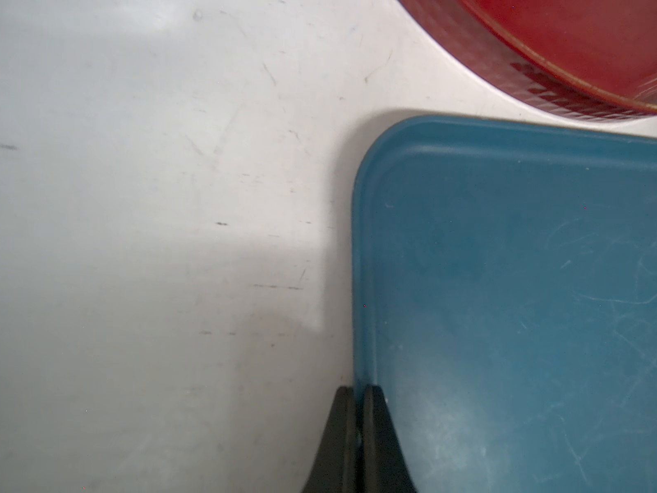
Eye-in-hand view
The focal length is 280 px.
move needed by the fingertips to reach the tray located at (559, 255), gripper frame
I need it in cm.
8.4 right / 2.9 up / 4.1 forward
